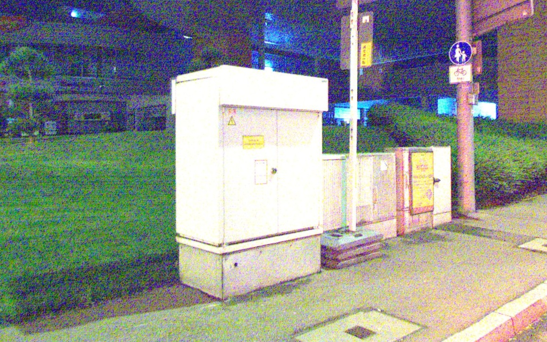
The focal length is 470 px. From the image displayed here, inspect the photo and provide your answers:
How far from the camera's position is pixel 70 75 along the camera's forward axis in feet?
156

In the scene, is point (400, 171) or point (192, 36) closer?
point (400, 171)

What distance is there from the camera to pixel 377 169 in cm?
606

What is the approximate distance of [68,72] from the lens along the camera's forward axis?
58536mm

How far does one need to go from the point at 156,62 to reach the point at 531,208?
48.5 metres

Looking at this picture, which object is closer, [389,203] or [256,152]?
[256,152]

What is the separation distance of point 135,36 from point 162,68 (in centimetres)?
447

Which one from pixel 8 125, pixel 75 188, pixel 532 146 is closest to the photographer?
pixel 75 188

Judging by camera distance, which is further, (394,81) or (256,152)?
(394,81)

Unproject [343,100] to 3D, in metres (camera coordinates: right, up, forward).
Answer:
(7.92, 7.71, 52.13)

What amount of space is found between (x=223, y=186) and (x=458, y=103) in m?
68.6

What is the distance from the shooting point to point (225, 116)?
3911mm

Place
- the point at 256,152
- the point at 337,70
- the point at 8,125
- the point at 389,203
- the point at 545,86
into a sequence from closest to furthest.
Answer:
the point at 256,152, the point at 389,203, the point at 8,125, the point at 545,86, the point at 337,70

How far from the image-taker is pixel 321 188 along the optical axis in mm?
5312

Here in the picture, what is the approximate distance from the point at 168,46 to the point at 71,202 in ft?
163

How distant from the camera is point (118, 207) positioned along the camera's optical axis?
620cm

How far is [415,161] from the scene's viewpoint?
6.71 meters

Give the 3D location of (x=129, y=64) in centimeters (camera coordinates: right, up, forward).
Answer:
(-1575, 1109, 4994)

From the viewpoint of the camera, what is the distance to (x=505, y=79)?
84.2 ft

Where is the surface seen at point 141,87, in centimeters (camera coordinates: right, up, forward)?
(-1459, 890, 5079)

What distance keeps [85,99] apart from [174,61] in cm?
1371

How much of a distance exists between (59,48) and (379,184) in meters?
56.2

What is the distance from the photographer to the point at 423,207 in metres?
6.86
